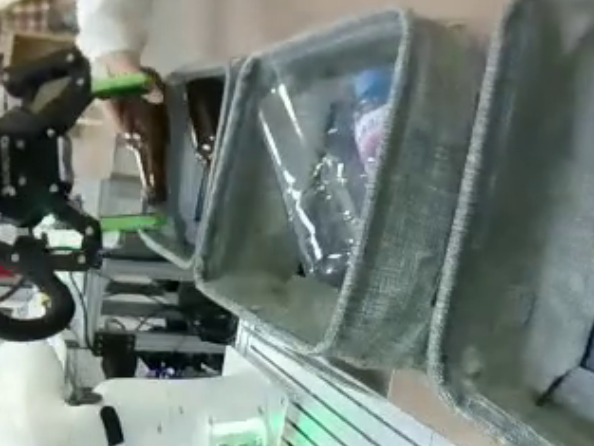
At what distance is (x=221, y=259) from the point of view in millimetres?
637

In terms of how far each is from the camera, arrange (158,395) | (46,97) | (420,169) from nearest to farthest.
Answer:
(420,169) → (46,97) → (158,395)

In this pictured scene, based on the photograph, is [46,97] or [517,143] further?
[46,97]

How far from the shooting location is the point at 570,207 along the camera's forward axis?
366mm

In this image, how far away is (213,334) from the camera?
2207 mm

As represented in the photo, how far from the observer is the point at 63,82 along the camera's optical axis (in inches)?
17.41

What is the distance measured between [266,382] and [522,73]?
0.720m

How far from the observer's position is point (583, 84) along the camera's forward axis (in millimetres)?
357

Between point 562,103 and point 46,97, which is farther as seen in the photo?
point 46,97

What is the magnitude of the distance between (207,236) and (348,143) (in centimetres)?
15.5

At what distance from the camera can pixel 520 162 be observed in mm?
354

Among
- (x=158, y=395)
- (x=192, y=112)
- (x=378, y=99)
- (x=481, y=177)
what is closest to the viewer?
(x=481, y=177)

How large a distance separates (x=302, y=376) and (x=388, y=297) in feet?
1.794

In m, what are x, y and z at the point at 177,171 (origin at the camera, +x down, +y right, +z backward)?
(-0.070, -0.160, -0.918)

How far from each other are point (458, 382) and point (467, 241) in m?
0.073

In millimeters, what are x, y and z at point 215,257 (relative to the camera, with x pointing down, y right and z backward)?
(31, -75, -634)

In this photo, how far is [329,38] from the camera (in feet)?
1.638

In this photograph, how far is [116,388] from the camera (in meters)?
0.920

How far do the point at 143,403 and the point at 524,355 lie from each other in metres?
0.667

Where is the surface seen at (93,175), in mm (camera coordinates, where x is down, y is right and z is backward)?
(-158, -639, -2116)

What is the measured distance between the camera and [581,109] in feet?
1.182

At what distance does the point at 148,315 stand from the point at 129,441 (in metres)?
1.400

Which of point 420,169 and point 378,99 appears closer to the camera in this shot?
point 420,169
